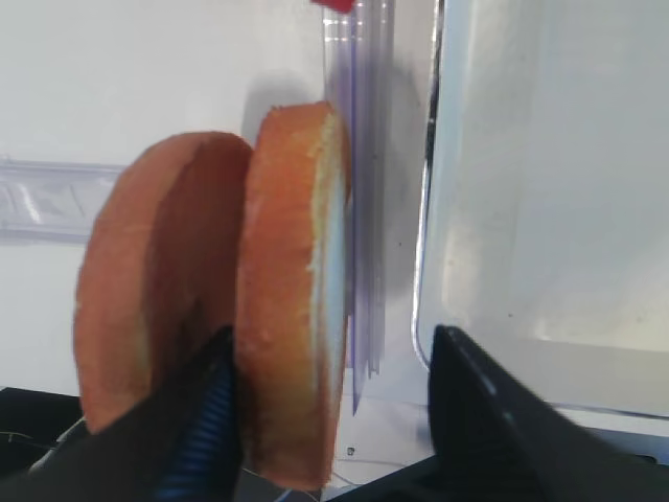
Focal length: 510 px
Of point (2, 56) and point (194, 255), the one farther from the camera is point (2, 56).
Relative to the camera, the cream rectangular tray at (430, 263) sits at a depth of 192 mm.
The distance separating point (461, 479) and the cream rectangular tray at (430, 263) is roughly 102 mm.
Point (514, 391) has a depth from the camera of 87 mm.
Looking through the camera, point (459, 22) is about 152 mm away.
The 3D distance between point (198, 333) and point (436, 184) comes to 95 mm.
